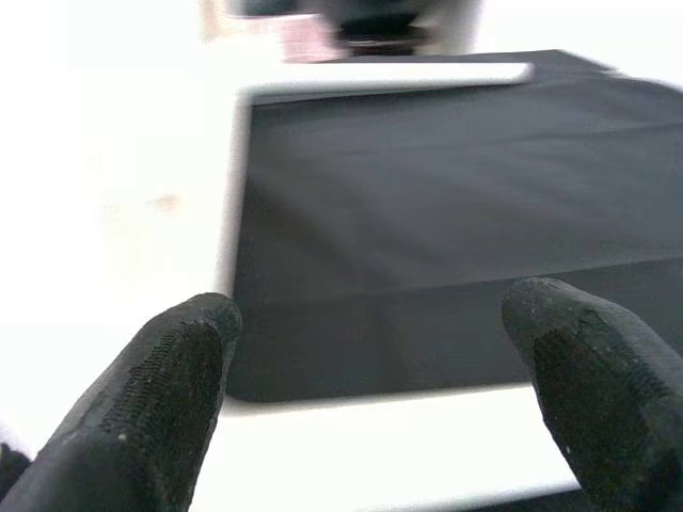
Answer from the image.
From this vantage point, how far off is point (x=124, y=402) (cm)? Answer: 6.1 cm.
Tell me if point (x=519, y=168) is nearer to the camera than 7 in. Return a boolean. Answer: False
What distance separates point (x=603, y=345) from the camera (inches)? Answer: 2.7 in.
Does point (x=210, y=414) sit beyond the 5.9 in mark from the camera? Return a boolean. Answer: False
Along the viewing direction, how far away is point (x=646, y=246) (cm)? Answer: 31.0 cm.
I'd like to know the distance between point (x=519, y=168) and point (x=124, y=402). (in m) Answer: 0.421 m.
